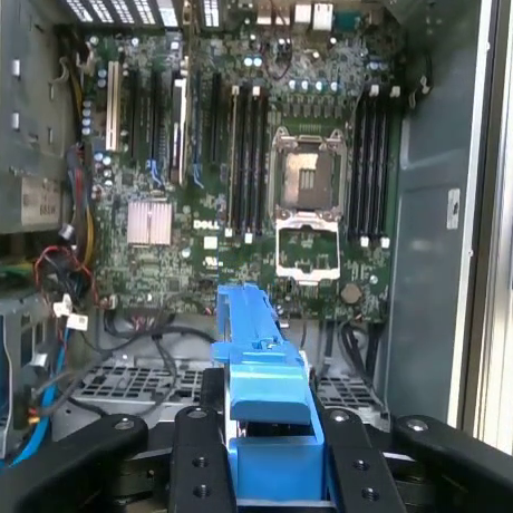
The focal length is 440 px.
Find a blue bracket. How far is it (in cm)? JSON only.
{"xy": [281, 468], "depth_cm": 9.4}
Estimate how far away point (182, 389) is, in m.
0.415
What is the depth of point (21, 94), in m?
0.330
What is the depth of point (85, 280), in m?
0.424
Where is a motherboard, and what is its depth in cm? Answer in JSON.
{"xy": [244, 144], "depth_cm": 43.9}
